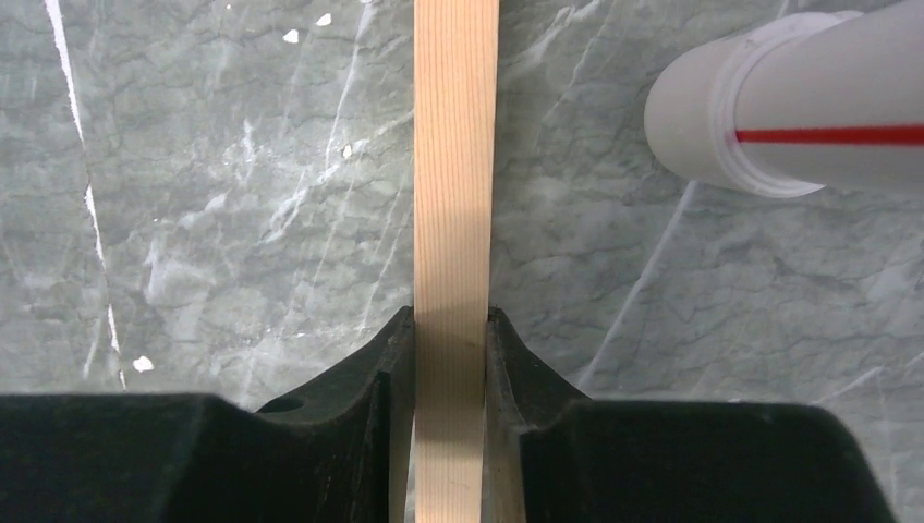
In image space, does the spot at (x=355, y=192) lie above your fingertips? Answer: yes
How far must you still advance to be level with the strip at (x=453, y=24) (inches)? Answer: about 1.6 inches
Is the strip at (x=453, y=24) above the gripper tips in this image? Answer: yes
